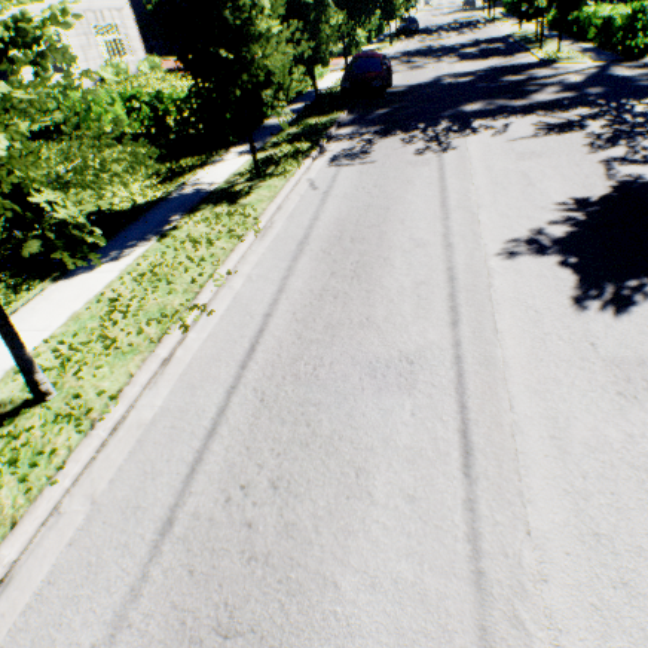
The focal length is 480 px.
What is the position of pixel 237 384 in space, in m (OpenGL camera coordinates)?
(-1.03, -0.70, -6.06)

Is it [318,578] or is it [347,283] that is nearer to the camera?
[318,578]

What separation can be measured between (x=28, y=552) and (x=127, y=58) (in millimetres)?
30952

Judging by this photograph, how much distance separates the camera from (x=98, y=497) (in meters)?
5.07

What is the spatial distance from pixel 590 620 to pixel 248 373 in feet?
13.8

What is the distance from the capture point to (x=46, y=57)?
4.15 m

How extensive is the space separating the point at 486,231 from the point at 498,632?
6344 millimetres

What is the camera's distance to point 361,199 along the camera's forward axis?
34.0ft

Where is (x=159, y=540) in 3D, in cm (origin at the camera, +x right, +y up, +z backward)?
(-141, -186, -456)

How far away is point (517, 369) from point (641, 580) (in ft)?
7.60

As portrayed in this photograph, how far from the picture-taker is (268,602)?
393cm

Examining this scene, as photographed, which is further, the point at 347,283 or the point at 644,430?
the point at 347,283

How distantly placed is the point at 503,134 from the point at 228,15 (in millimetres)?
8018

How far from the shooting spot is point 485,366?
5.51 meters

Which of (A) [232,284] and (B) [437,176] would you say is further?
(B) [437,176]

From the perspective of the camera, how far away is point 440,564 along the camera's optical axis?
12.7 feet

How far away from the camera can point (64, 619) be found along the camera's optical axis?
4.18 m

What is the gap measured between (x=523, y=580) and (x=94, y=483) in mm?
4111

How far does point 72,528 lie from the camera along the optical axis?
15.9ft

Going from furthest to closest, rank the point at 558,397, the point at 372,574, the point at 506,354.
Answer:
1. the point at 506,354
2. the point at 558,397
3. the point at 372,574

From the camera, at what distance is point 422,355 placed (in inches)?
230

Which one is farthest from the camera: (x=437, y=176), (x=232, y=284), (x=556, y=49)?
(x=556, y=49)

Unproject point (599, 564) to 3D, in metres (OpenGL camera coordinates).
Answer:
(2.09, -1.79, -3.63)
